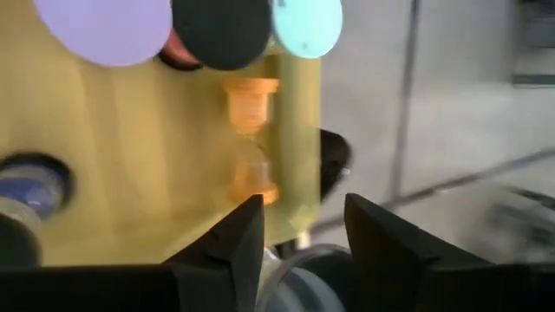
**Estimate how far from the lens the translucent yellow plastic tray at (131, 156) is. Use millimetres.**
about 208 millimetres

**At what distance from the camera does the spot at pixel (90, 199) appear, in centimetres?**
about 20.1 centimetres

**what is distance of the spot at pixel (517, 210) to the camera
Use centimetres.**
about 267.0 centimetres

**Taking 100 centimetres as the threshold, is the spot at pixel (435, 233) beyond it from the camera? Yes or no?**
yes

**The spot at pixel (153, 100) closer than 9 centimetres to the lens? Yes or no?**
no

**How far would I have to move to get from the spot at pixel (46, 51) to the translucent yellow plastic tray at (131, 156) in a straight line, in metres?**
about 0.082 metres

